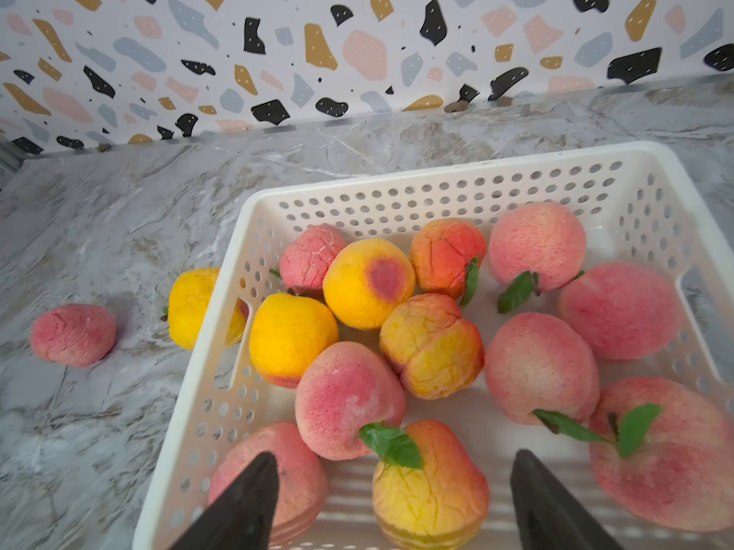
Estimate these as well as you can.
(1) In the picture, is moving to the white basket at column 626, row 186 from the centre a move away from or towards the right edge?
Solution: Towards.
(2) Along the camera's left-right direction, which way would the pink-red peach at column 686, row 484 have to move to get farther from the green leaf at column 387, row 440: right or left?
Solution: Right.
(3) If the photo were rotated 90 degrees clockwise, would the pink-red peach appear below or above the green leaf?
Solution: Below.
